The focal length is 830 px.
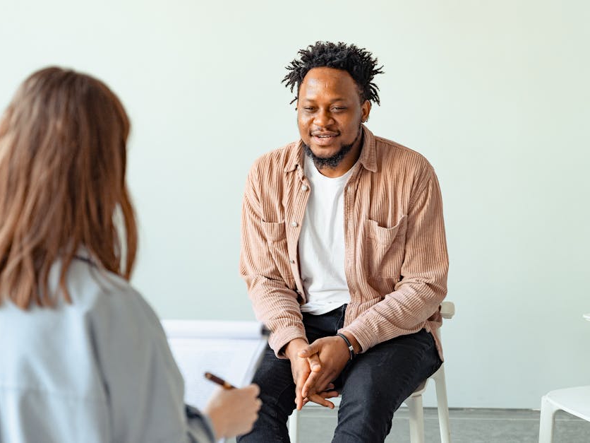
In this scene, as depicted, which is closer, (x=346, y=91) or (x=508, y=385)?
(x=346, y=91)

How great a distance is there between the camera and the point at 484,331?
3058 mm

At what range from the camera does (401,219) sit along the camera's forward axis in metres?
2.22

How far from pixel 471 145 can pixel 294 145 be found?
859 mm

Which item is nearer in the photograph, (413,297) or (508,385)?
(413,297)

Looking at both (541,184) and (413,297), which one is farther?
(541,184)

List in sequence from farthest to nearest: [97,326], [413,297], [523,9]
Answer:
[523,9]
[413,297]
[97,326]

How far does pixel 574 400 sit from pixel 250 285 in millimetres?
926

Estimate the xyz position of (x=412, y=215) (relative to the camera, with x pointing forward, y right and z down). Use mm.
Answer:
(2250, 322, -15)

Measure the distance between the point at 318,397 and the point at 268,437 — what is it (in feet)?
0.53

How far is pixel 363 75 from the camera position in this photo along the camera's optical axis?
89.5 inches

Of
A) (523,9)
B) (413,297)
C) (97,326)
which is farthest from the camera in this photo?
(523,9)

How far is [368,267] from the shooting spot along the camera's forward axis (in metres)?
2.26

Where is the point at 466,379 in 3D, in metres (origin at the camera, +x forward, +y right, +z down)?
(3.10, 0.65, 0.60)

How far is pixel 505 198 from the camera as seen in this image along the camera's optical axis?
2.95 metres

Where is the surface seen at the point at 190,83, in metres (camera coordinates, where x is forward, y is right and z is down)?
(3.03, -0.38, -0.50)

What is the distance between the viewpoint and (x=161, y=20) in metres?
3.01

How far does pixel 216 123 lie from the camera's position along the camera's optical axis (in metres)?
3.04

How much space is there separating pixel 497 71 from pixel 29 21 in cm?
170

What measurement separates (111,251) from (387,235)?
1159 millimetres

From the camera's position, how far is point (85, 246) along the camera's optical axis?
44.2 inches

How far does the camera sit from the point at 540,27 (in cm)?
285

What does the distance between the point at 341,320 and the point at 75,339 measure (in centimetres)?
125
